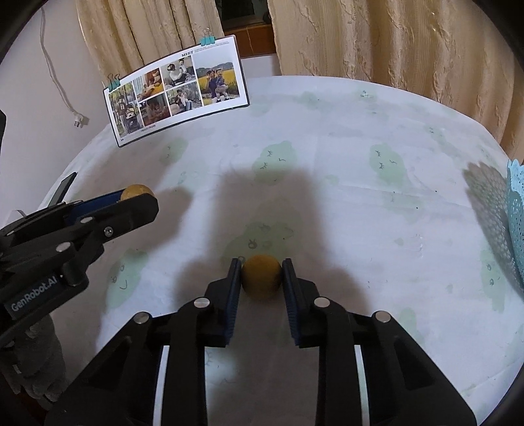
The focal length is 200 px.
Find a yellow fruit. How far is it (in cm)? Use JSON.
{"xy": [261, 269], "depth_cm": 11.1}
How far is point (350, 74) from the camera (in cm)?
40.8
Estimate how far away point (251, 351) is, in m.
0.100
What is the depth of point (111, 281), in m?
0.141
